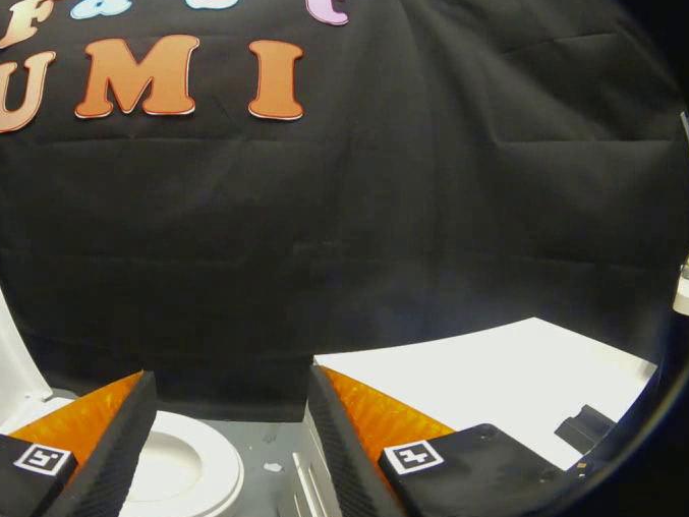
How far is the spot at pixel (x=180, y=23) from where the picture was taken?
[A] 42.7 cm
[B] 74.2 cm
[B]
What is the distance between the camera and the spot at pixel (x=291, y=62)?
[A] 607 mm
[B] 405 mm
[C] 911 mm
[C]
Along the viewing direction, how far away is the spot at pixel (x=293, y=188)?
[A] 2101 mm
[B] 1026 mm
[B]
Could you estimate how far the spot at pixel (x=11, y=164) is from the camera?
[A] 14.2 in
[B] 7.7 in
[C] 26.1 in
[C]
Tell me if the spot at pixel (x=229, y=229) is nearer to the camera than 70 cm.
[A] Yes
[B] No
[B]
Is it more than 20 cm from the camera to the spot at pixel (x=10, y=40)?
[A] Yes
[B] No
[A]
